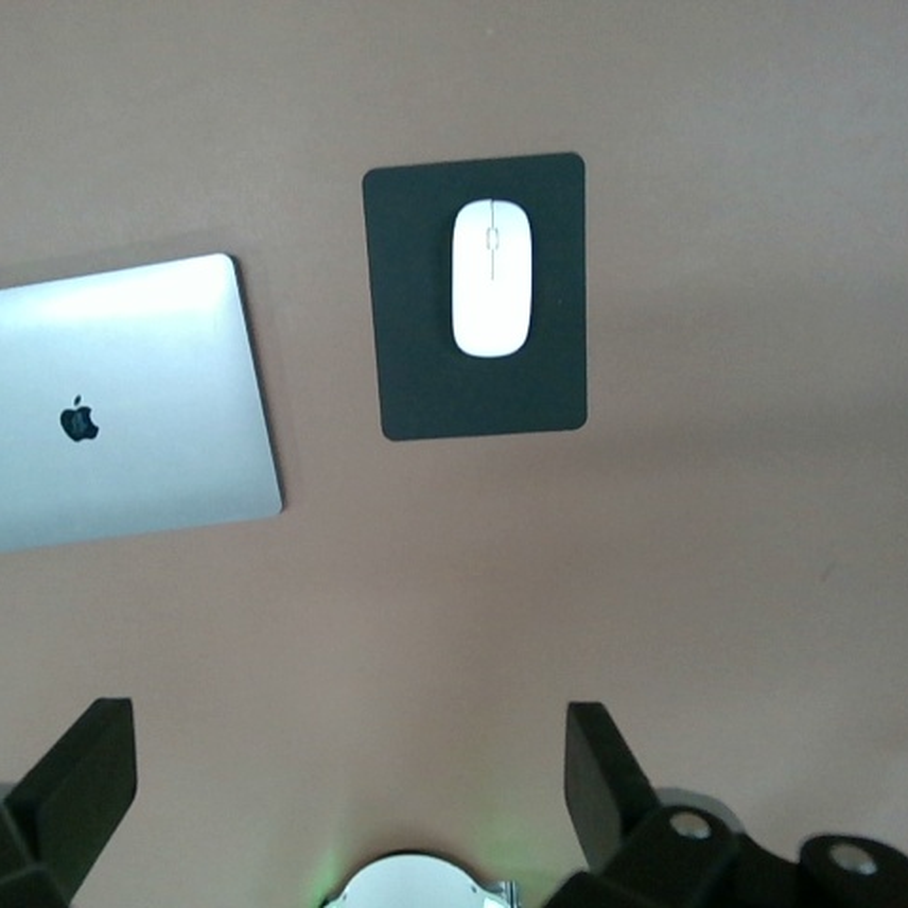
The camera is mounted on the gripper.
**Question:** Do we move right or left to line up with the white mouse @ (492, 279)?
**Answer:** right

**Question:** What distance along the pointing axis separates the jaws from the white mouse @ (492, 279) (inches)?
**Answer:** 15.3

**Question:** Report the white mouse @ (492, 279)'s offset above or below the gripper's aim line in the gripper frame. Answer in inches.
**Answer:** up by 6.4

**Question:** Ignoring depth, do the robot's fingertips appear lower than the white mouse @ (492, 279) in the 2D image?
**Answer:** yes

